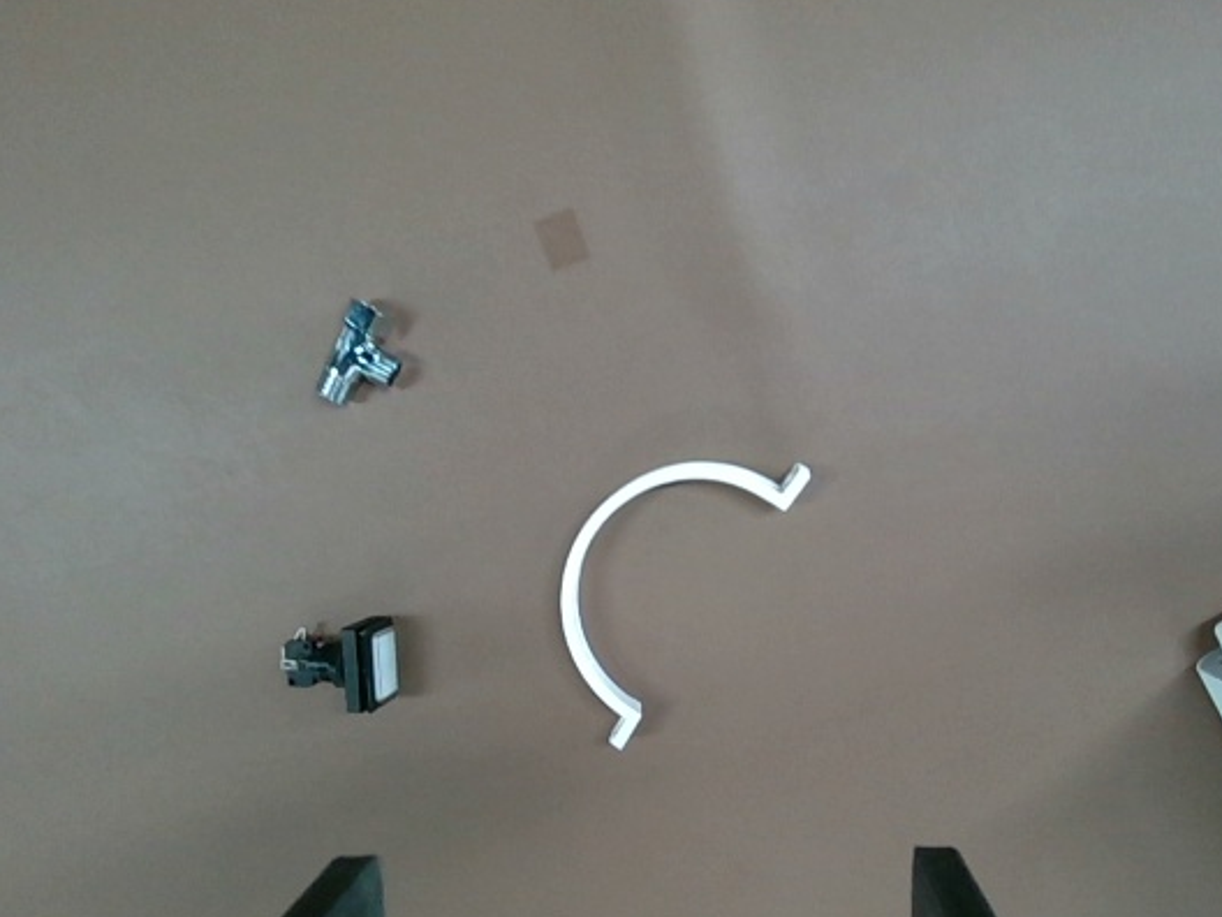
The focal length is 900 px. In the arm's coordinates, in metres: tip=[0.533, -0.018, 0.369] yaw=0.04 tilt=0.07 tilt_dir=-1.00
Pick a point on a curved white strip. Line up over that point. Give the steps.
Curved white strip: pixel (781, 496)
Where the gripper would land: (669, 541)
Offset right in the picture ~ 0.066 m
Offset up in the picture ~ 0.026 m
Picture right, in the arm's axes = (cos(yaw), sin(yaw)) = (cos(0.04), sin(0.04)) = (0.999, 0.040)
Picture up, in the arm's axes = (-sin(yaw), cos(yaw)) = (-0.040, 0.999)
Move = offset right * picture right + offset up * picture up = 0.066 * (0.999, 0.040) + 0.026 * (-0.040, 0.999) = (0.065, 0.029) m
Target = tip + move = (0.533, -0.018) + (0.065, 0.029) = (0.598, 0.011) m
Distance to move = sqrt(0.065**2 + 0.029**2) = 0.071 m
Already lined up (within 0.02 m)? 0.071 >= 0.02, so no
